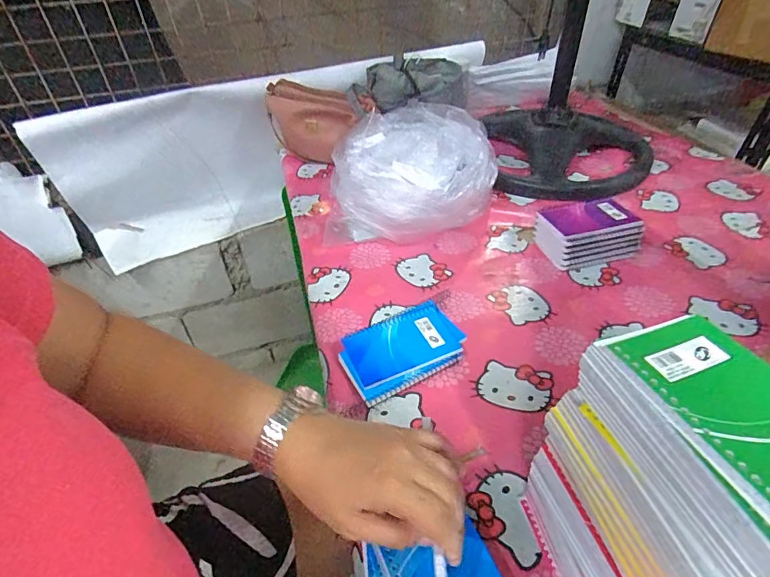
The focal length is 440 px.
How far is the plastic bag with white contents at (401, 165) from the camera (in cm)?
77.9
